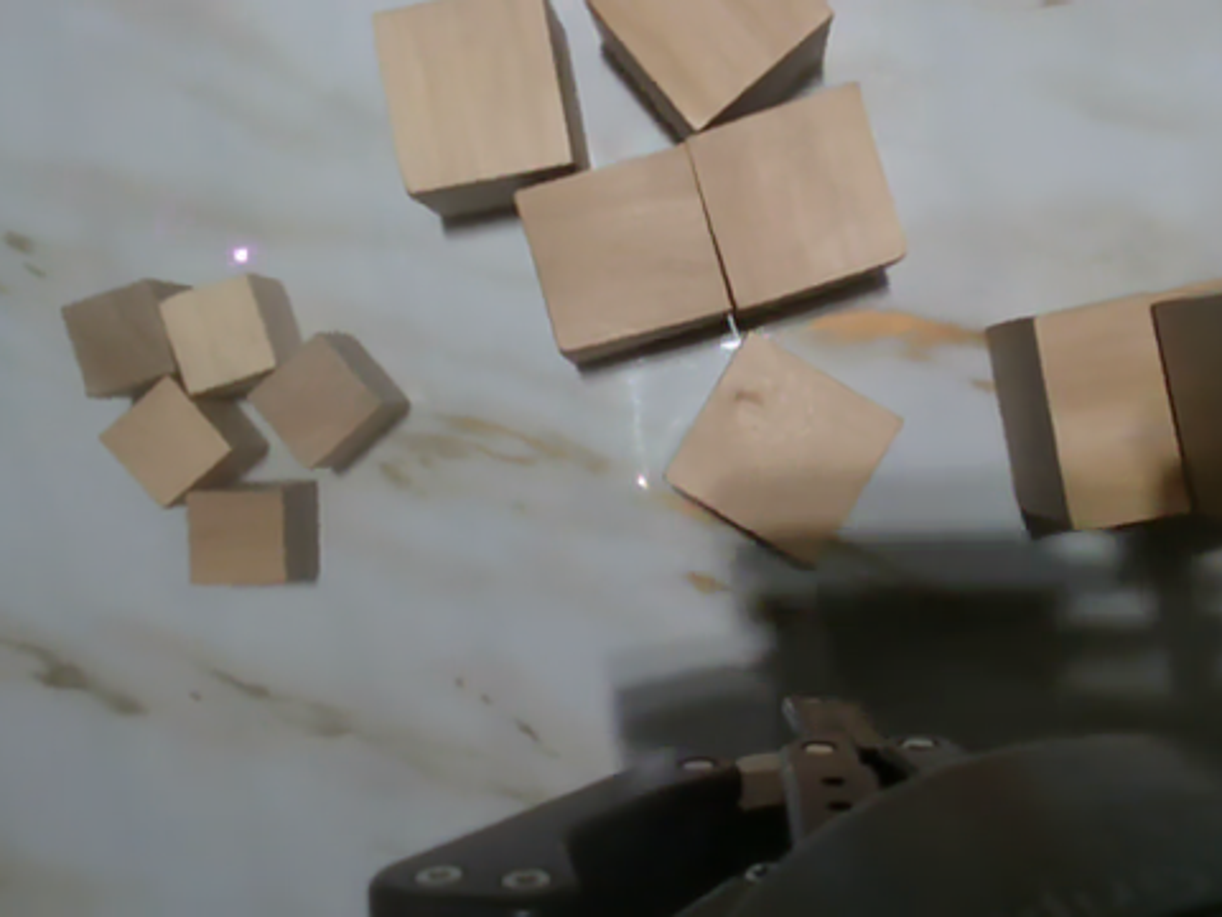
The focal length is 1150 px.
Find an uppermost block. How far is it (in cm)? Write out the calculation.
Location: (474, 52)
Edge pixels: (393, 119), (570, 84)
Apparent size = √((570 − 393)² + (119 − 84)²) = 180 px
Actual size ≈ 5.0 cm
Distance from the camera = focal length × actual size ÷ apparent size = 1150 × 5.0 ÷ 180 = 31.9 cm
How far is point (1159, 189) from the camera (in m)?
0.353
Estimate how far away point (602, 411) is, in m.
0.370
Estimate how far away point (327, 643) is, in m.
0.382
